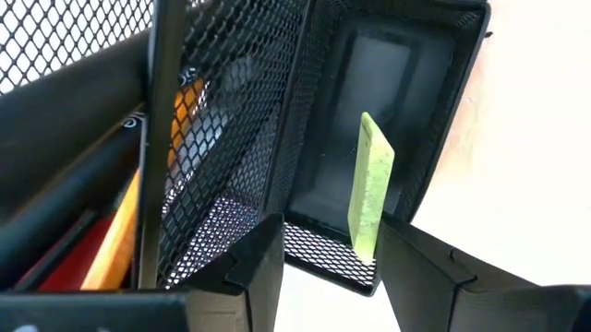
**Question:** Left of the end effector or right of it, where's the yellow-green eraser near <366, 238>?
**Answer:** Right

